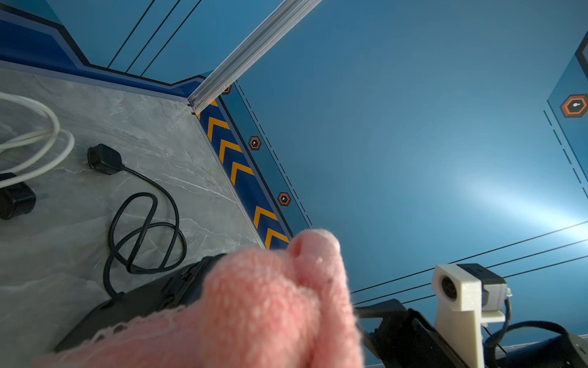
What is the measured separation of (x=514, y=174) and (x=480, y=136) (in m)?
0.110

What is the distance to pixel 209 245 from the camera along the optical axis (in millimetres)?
485

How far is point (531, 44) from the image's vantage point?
0.431m

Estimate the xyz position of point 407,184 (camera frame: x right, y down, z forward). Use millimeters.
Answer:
(323, 8, 554)

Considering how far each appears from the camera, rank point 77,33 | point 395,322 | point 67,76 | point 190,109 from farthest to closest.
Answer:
point 190,109, point 67,76, point 77,33, point 395,322

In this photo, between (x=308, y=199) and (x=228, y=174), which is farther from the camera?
(x=228, y=174)

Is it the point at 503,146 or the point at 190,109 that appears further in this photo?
the point at 190,109

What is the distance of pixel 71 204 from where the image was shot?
0.308 metres

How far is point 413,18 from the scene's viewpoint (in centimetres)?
48.9

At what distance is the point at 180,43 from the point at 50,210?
410 millimetres

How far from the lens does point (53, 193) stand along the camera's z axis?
0.297m

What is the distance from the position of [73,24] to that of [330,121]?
1.799 ft

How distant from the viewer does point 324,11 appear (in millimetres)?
549

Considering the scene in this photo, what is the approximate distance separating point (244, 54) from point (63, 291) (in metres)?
0.618

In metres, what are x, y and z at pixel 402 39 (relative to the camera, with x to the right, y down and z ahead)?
(0.282, -0.324, 0.504)

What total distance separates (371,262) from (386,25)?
0.604m

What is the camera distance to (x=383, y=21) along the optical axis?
1.672ft

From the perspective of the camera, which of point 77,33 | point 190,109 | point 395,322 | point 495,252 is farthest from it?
point 190,109

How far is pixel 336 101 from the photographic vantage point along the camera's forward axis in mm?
578

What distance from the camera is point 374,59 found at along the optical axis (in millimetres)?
530

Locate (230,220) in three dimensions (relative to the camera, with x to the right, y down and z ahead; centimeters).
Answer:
(-16.2, 10.5, 58.1)

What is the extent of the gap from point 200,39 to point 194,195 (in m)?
0.365

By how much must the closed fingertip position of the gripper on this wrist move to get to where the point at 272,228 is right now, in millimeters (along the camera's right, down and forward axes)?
(-52, 106, 621)

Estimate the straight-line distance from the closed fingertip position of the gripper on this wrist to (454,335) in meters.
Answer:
0.232

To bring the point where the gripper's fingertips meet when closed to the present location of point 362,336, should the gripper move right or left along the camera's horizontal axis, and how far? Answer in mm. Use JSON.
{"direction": "right", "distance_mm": 91}

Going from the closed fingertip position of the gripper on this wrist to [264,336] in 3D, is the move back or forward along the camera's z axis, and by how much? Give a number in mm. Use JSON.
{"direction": "back", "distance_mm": 42}
